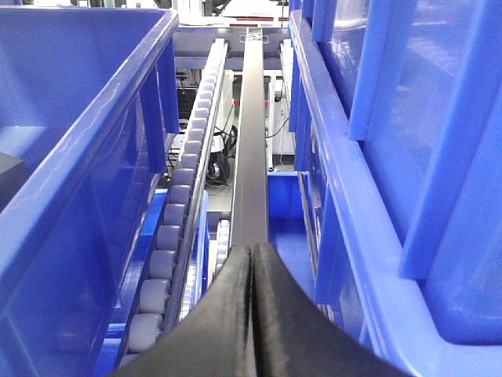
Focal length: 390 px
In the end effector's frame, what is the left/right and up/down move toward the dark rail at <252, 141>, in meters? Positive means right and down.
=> [0.006, 0.076]
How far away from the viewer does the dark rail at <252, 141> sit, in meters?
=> 0.529
